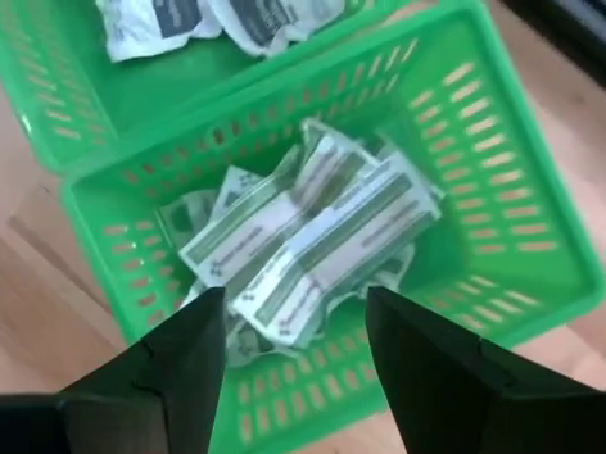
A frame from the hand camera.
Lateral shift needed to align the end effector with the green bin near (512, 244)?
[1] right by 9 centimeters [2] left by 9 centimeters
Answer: [1] right by 9 centimeters
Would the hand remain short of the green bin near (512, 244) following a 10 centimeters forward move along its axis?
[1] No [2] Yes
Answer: [1] No
